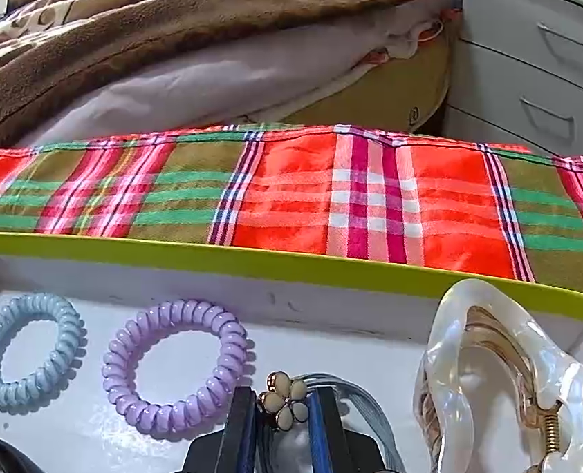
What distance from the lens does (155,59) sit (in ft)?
1.38

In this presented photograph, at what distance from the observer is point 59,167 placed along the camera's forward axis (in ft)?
0.80

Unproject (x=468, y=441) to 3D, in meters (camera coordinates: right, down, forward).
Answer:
(0.043, 0.047, 0.086)

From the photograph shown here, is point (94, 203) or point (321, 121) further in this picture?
point (321, 121)

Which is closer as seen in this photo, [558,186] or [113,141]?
[558,186]

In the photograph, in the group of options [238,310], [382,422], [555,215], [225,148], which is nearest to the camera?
[382,422]

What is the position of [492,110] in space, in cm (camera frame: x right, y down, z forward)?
(36.5, -24.0, 69.7)

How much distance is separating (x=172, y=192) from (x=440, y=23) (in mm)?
710

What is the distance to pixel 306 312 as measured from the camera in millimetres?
146

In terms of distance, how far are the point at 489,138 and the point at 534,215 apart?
620mm

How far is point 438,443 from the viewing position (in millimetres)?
94

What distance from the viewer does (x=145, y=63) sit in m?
0.42

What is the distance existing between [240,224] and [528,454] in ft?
0.49

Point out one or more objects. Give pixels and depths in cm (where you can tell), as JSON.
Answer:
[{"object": "flower hair tie", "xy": [283, 405]}, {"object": "tray", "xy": [254, 262], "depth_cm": 14.1}]

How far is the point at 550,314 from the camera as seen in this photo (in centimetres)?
12.4

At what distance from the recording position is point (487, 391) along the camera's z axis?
0.421ft

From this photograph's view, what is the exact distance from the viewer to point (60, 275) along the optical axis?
0.16 meters

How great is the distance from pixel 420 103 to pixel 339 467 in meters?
0.75
